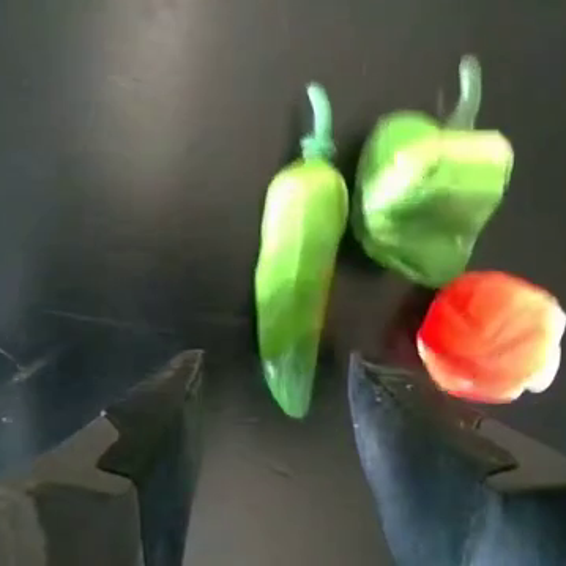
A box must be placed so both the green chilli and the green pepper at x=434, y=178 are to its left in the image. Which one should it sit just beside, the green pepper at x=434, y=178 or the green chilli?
The green pepper
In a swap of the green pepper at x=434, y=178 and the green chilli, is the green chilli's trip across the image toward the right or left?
Right
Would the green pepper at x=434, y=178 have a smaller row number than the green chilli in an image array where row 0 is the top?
Yes
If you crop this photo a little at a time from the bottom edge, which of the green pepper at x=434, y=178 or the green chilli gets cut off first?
The green chilli
